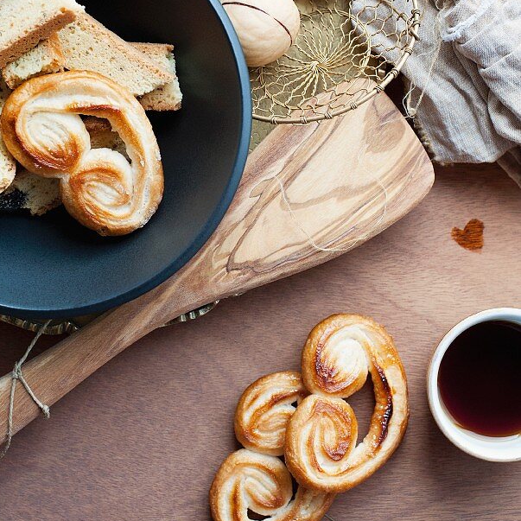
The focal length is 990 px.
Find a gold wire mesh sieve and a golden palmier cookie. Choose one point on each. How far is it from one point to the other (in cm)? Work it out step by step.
Gold wire mesh sieve: pixel (338, 41), depth ≈ 51.5 cm
Golden palmier cookie: pixel (336, 417), depth ≈ 50.9 cm
Difference across the image ≈ 19.3 cm
Depth difference = 51.5 − 50.9 = 0.6 cm
Distance = √(difference across the image² + depth difference²) = √(19.3² + 0.6²) = 19.3 cm
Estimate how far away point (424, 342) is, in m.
0.537
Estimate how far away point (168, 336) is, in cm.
53.3
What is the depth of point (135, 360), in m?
0.533
